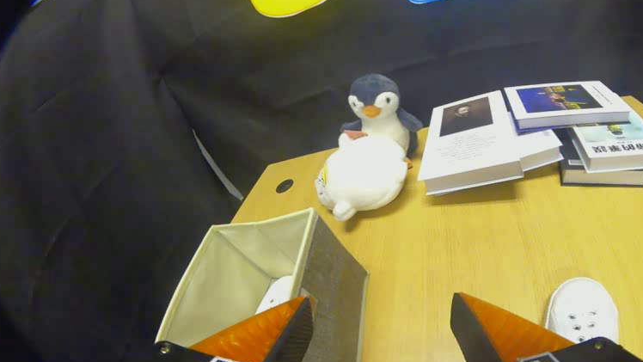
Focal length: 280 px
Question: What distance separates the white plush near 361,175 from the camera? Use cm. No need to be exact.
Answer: It's about 48 cm away.

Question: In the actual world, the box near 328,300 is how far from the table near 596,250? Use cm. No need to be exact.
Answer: Best guess: 35 cm.

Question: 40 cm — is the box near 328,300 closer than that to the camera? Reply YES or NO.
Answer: YES

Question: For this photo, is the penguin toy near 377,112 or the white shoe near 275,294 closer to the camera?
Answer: The nearer one is the white shoe.

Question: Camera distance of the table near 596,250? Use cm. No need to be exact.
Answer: Maybe 22 cm.

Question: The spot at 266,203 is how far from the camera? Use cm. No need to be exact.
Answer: The spot at 266,203 sits about 77 cm away.

